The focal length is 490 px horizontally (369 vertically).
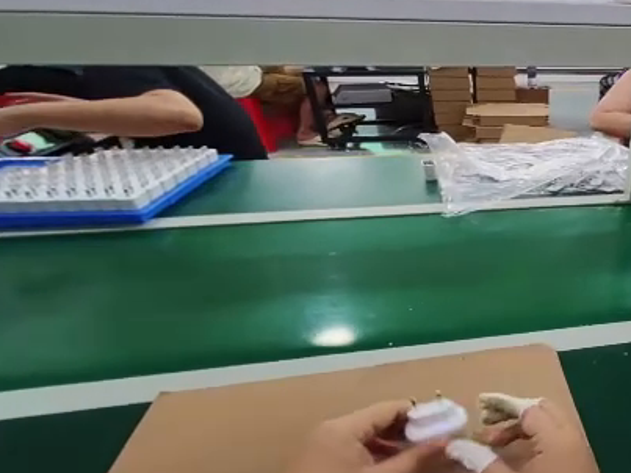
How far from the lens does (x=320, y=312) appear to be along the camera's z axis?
975 millimetres

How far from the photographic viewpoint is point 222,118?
1.485 m

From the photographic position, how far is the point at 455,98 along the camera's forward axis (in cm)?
300.0

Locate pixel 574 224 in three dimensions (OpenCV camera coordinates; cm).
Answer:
(42.3, -2.5, 79.3)

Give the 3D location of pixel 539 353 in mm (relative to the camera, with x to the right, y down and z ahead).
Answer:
(224, 175, 507)

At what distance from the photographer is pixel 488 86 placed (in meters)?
2.942

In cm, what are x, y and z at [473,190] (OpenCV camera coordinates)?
(26.9, -11.5, 91.1)

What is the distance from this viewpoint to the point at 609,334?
1.650 feet

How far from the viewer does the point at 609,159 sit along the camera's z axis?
2.906 feet

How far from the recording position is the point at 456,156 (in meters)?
1.011

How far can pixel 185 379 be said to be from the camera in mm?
631

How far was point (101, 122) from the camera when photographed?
1.152 m
